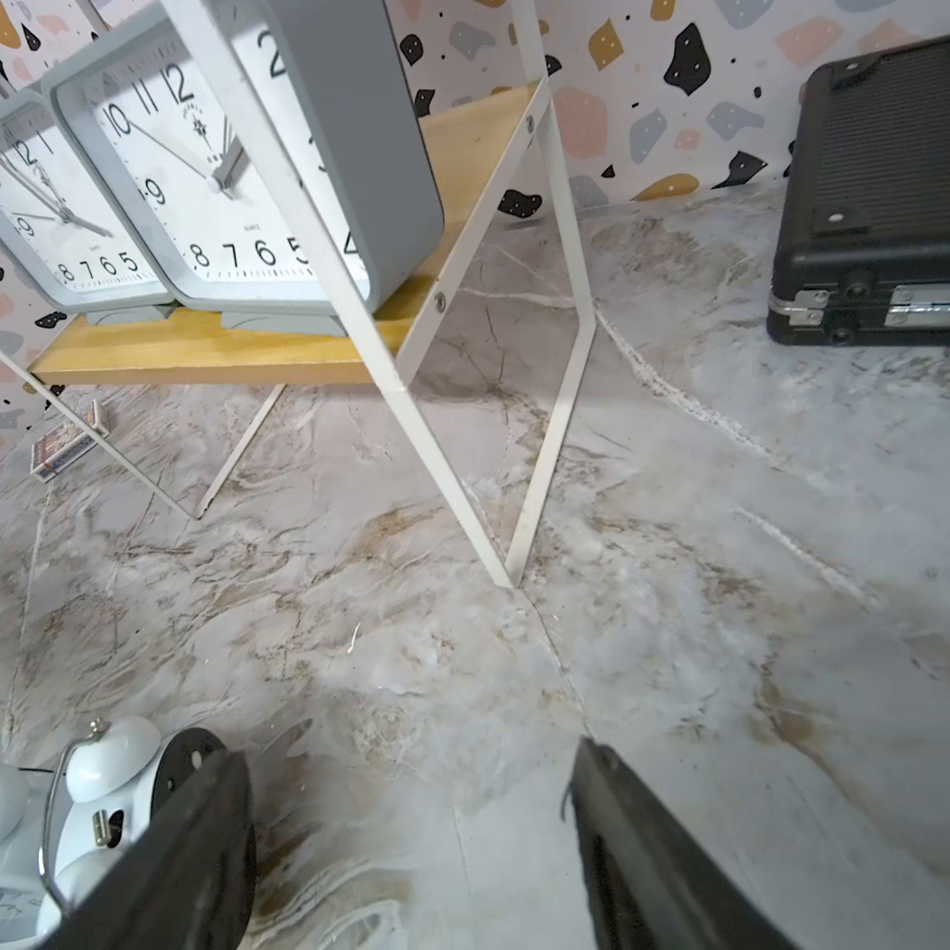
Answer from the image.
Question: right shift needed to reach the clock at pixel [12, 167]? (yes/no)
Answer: no

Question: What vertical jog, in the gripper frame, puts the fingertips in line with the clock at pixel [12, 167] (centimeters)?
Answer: 9.6 centimeters up

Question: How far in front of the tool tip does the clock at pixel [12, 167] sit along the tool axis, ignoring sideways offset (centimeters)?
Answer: 24.2 centimeters

